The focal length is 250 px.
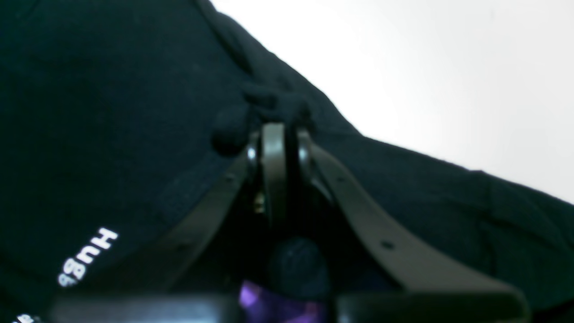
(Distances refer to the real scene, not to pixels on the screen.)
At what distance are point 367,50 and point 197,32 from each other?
0.11m

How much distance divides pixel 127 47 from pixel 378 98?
0.511ft

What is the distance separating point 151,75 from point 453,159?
7.14 inches

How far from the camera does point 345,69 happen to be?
147 millimetres

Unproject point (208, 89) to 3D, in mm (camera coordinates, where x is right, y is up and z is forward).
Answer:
(-46, 42, 143)

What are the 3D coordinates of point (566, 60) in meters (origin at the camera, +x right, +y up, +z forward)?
(0.181, 0.066, 0.156)

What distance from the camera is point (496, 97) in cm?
14.8

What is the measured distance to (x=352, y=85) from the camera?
0.477 ft

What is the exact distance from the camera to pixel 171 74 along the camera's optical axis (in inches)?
5.78

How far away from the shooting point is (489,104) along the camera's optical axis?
0.15 m

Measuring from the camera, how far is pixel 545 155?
0.14 metres

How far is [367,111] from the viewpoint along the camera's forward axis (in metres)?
0.14

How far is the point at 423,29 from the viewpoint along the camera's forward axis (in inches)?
6.13

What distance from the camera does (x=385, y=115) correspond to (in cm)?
14.2

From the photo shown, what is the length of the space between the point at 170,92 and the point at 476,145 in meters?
0.18

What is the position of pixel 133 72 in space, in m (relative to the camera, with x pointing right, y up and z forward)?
(-0.093, 0.054, 0.147)

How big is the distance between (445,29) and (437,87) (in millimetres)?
43

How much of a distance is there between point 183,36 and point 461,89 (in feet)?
0.57
